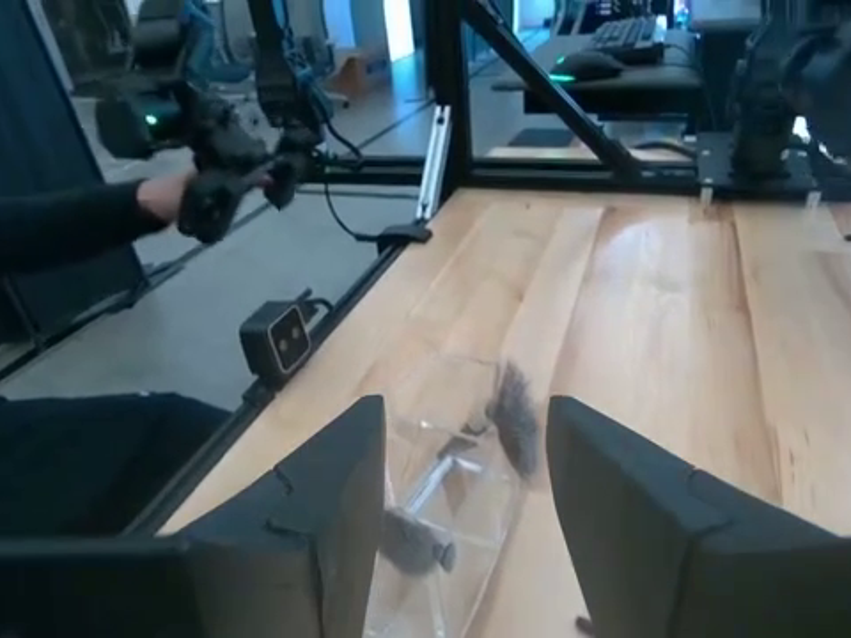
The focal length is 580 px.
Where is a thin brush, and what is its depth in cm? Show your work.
Location: (415, 548)
Opposite edges: (399, 570), (428, 526)
Size in pixels = √((428 − 399)² + (570 − 526)²) = 53 px
Actual size ≈ 1.8 cm
Depth = focal length × actual size / size in pixels = 580 × 1.8 / 53 = 19.7 cm
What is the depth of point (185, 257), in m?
2.685
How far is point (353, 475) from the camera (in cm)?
7.2
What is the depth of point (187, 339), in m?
2.086
